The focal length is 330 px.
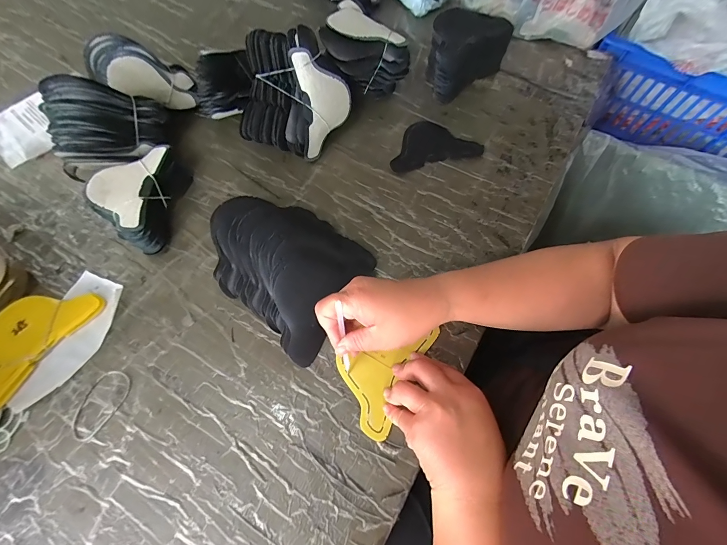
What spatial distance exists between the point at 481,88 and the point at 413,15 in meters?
0.22

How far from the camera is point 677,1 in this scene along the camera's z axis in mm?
460

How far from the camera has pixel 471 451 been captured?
0.865ft

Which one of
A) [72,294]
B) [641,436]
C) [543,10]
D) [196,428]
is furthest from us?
[543,10]

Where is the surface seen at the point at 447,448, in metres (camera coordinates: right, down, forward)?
(0.067, 0.142, 0.263)

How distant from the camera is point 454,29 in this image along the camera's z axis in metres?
0.48

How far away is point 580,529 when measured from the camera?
18.7cm

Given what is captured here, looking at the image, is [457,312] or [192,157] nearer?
[457,312]

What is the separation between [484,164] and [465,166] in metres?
0.03

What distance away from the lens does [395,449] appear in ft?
1.07

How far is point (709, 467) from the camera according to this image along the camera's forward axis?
16.4cm

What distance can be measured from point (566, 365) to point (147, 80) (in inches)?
24.38

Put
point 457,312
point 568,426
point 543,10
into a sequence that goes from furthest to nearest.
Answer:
1. point 543,10
2. point 457,312
3. point 568,426

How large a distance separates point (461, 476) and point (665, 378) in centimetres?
15.5

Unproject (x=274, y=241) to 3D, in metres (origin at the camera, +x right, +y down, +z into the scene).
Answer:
(-0.102, -0.036, 0.373)

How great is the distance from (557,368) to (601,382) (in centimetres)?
4.8

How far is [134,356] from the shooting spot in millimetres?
372

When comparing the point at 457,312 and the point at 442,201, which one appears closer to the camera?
the point at 457,312

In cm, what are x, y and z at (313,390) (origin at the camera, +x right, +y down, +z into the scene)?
(-5.5, 12.9, 35.4)

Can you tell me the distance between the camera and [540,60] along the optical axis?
0.57 metres

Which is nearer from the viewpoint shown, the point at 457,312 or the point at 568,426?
the point at 568,426

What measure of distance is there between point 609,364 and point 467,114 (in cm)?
43.6

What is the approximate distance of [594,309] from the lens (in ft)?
1.05
